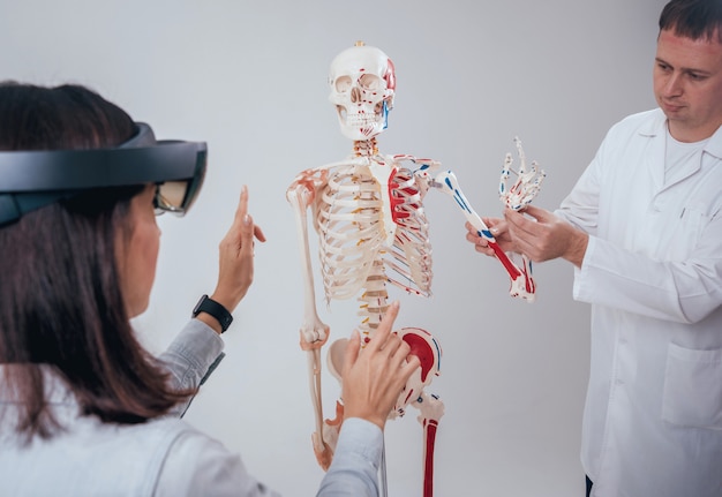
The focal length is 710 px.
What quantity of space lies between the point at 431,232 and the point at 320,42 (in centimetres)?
80

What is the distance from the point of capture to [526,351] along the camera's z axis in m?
2.74

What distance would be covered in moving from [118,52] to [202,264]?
783 millimetres

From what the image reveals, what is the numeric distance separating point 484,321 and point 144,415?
6.56 ft

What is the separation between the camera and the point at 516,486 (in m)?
2.60

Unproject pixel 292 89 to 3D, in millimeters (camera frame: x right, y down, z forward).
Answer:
(-242, -562, 2494)

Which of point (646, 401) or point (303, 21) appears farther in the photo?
point (303, 21)

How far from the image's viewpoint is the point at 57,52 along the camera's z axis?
2354mm

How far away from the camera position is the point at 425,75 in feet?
8.45

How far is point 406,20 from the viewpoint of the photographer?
253cm

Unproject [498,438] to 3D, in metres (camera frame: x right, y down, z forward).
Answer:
(0.52, 0.72, 2.68)

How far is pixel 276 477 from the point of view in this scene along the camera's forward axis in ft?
8.34

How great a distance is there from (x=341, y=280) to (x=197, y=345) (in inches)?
16.5

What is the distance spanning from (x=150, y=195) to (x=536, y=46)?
2.04 meters

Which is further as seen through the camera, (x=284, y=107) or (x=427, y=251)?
(x=284, y=107)

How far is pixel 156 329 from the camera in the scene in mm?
2506

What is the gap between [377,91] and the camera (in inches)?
64.0

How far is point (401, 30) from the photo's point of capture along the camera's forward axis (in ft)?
8.32

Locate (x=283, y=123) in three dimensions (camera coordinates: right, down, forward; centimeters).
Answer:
(-28, -44, 252)

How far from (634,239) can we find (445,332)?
1.06m
